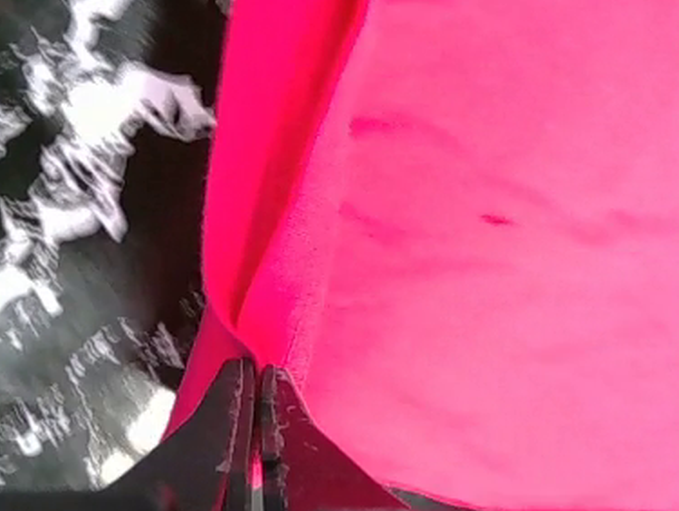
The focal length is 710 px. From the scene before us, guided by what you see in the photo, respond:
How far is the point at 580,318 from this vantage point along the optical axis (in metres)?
0.27

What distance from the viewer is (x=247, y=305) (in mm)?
159

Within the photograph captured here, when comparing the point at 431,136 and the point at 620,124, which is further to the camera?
the point at 620,124

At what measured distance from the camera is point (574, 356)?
28.2cm

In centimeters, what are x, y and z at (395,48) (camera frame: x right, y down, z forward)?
(1.5, -5.7, 19.9)

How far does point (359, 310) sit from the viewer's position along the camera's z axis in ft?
0.74

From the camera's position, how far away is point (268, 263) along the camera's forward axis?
164mm

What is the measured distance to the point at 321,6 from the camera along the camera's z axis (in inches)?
6.58

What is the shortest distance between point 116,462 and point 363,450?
0.286 feet

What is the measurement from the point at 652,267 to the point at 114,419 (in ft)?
0.68

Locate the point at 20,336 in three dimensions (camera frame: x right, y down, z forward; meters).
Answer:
(-0.082, 0.021, 0.174)

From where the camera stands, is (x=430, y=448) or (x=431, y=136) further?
(x=430, y=448)

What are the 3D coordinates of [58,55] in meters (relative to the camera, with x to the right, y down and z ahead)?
(-0.063, -0.045, 0.155)

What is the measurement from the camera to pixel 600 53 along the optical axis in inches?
9.07

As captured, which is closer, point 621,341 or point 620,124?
point 620,124

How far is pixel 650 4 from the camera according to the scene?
0.23 metres

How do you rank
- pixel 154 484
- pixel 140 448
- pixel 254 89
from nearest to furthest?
pixel 154 484, pixel 254 89, pixel 140 448

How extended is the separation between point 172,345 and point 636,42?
17.3cm

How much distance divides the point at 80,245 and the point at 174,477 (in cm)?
10.7

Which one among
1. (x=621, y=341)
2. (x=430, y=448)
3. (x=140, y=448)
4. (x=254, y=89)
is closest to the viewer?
(x=254, y=89)

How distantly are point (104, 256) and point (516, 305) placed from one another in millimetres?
147

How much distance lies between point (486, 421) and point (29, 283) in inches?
6.96

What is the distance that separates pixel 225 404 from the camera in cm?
11.1
